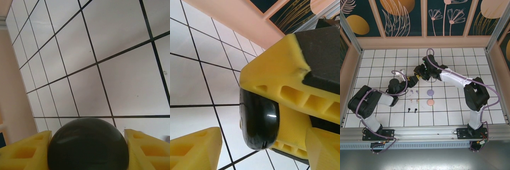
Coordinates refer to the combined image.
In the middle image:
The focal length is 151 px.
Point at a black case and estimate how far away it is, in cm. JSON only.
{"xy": [258, 118], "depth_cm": 7.8}
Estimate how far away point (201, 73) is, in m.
0.291
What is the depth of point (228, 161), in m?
0.228
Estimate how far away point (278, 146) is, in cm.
11.8
